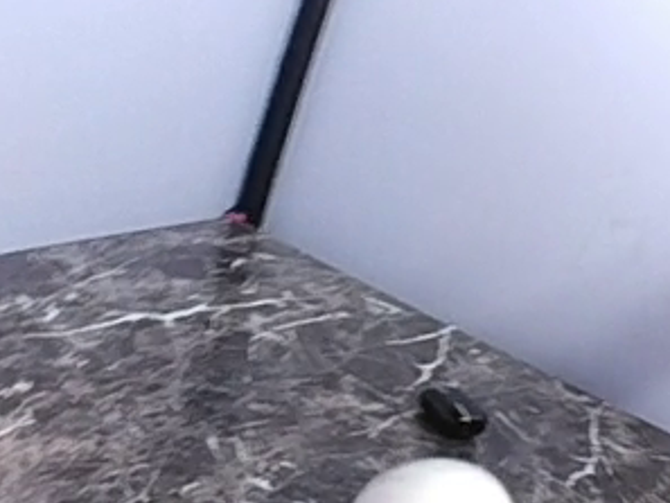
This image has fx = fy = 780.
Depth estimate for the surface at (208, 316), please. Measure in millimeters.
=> 647 mm
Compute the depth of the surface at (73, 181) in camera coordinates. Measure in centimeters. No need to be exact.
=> 71 cm
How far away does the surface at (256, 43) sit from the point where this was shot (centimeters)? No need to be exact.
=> 86 cm
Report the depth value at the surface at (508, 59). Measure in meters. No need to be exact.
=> 0.81 m
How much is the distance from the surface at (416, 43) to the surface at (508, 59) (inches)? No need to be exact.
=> 4 in
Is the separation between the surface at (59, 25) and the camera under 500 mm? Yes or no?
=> no
